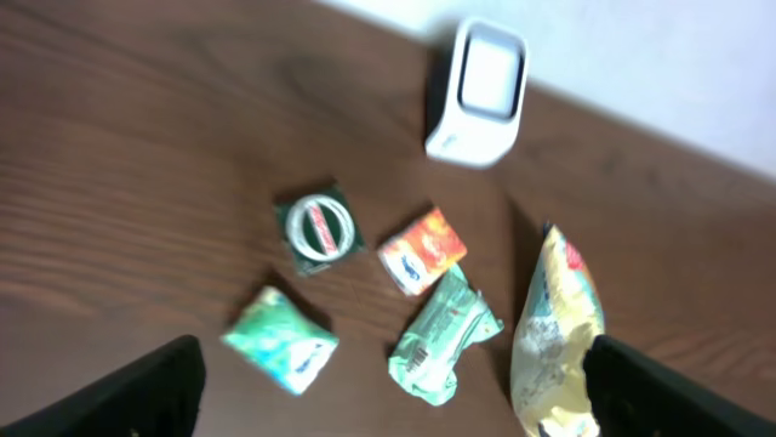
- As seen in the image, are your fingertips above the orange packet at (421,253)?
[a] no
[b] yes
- a
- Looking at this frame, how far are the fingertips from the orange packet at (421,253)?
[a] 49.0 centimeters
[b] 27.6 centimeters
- b
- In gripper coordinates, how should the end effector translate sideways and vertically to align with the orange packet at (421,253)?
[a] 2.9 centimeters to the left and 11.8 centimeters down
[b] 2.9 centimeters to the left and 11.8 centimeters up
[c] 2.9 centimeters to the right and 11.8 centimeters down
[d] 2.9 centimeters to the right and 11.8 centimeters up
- c
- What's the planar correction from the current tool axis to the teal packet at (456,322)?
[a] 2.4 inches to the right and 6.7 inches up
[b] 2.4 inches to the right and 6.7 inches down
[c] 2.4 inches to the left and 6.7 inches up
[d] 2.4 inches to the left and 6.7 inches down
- b
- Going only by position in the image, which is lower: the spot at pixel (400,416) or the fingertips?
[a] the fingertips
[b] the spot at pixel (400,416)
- b
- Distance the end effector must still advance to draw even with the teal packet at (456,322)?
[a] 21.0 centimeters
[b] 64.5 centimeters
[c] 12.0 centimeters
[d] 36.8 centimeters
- a
